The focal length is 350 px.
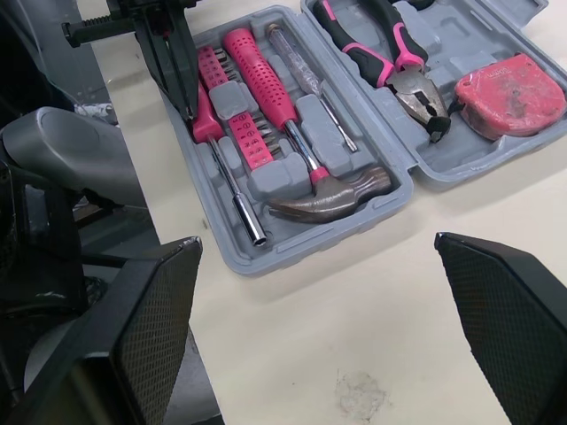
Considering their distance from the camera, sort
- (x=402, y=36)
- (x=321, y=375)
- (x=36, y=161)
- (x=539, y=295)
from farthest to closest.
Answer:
(x=36, y=161)
(x=402, y=36)
(x=321, y=375)
(x=539, y=295)

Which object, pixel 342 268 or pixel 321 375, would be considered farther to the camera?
pixel 342 268

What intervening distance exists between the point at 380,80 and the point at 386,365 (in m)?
0.18

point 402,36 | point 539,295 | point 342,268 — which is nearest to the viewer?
point 539,295

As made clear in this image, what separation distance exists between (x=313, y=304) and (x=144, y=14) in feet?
0.70

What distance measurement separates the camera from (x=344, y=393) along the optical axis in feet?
0.61

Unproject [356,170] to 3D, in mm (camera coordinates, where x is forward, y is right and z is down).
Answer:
(224, 45, -28)

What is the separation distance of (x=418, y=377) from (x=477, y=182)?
0.13 meters

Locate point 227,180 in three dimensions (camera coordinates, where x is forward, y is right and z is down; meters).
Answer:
(0.225, -0.037, -0.022)

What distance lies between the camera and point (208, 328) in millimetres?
205

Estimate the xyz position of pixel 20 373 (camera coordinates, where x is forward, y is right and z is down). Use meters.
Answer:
(0.244, -0.186, 0.112)

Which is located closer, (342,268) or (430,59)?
(342,268)

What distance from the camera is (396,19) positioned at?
0.26m

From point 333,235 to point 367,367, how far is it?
0.241 feet

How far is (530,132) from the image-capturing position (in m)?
0.21

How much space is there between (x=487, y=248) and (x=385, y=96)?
7.09 inches

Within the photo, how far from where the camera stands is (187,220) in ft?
0.77

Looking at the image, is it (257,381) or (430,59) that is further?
(430,59)

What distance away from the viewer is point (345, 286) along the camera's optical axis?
0.21 meters

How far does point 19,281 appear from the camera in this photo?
0.25 m

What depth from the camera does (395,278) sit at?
205mm

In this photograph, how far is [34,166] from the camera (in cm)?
34.5
